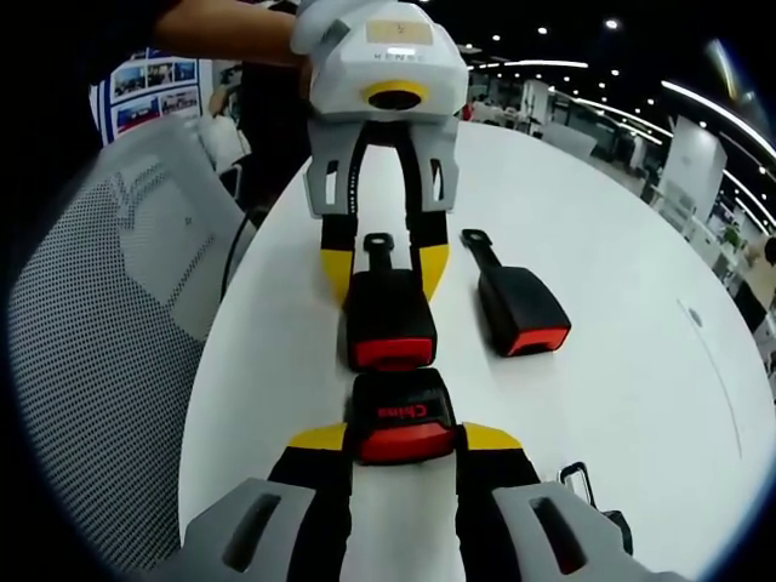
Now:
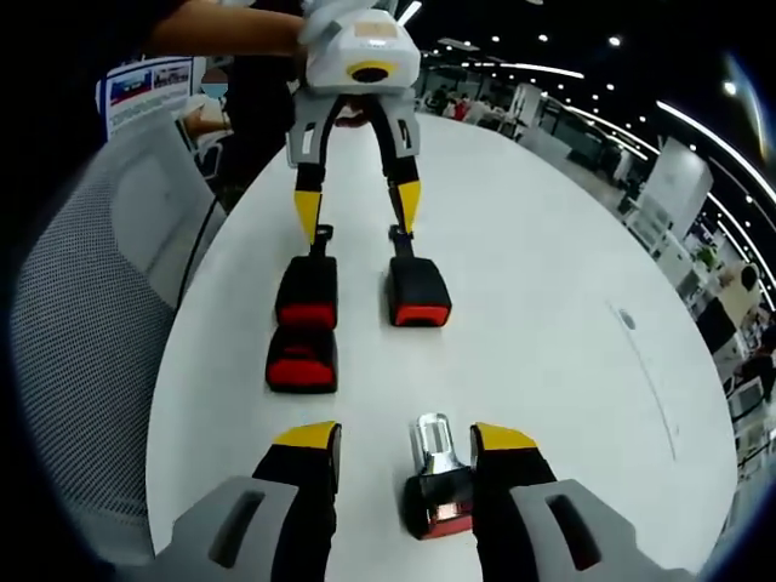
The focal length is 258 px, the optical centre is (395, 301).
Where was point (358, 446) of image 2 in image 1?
hidden
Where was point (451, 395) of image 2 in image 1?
[575, 433]
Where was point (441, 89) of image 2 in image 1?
hidden
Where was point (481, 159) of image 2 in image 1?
[519, 158]
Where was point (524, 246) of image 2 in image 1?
[594, 247]
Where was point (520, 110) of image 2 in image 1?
[532, 108]
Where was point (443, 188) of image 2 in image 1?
[497, 189]
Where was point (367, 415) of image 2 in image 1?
hidden
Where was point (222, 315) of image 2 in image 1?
[265, 360]
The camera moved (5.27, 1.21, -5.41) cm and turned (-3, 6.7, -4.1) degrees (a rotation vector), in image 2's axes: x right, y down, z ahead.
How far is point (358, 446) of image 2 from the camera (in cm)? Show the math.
In image 1: hidden, so can't triangulate
Estimated depth: about 15.8 cm
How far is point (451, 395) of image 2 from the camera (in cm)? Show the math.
In image 1: (575, 433)
Lens distortion: too large to triangulate
Estimated depth: about 19.5 cm
